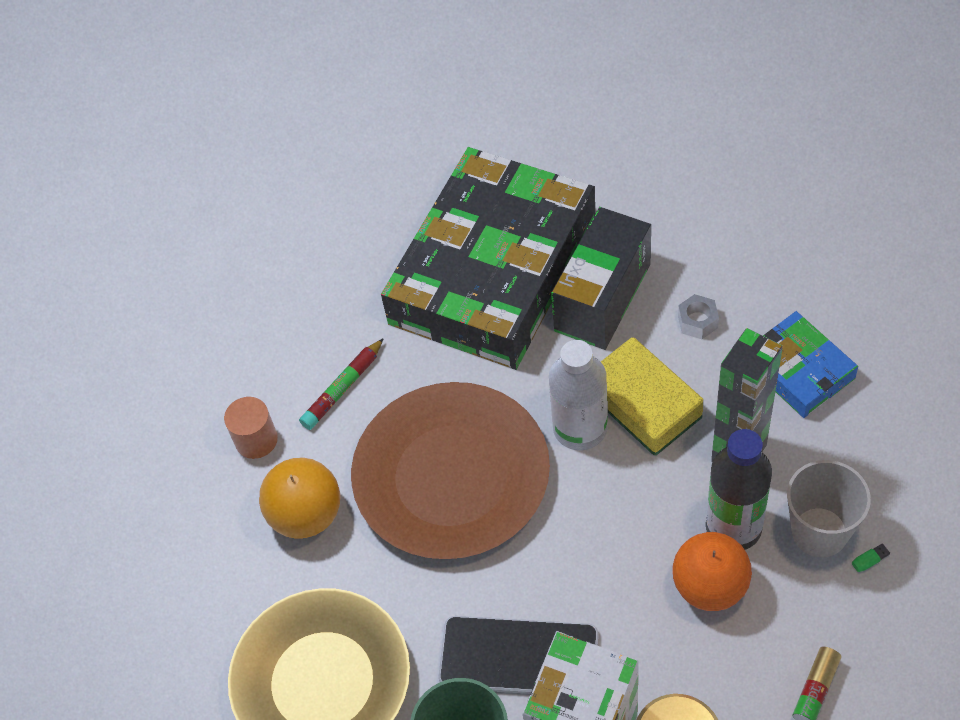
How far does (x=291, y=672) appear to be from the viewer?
56.02 inches

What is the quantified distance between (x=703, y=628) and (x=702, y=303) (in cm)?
35.5

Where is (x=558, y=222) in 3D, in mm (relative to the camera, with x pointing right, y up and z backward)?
(83, 146, -1607)

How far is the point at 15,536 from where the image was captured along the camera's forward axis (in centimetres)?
152.8

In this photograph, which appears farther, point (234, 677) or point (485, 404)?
point (485, 404)

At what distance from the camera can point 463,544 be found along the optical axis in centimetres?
146.7

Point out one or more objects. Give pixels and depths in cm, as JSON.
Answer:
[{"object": "battery", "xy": [817, 684], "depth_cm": 135.8}]

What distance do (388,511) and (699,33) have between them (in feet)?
2.361

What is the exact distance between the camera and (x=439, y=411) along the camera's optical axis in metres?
1.553

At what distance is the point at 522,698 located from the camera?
1395mm

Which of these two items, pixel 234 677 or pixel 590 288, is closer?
pixel 234 677

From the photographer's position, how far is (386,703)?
1388mm

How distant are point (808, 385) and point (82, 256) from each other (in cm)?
81.4

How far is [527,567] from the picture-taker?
146.4 centimetres

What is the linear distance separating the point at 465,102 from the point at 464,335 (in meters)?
0.352

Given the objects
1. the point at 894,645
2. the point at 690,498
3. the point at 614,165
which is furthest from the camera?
the point at 614,165

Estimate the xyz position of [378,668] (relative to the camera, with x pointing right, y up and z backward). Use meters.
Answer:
(-0.095, -0.288, -1.415)

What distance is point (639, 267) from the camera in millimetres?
1598
